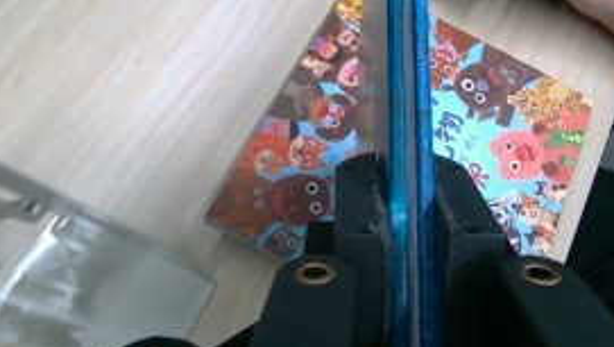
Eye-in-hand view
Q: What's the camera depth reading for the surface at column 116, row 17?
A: 0.459 metres
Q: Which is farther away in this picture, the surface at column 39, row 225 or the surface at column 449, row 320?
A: the surface at column 39, row 225
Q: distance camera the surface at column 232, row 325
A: 0.388 metres
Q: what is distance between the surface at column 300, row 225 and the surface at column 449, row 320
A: 0.303 metres
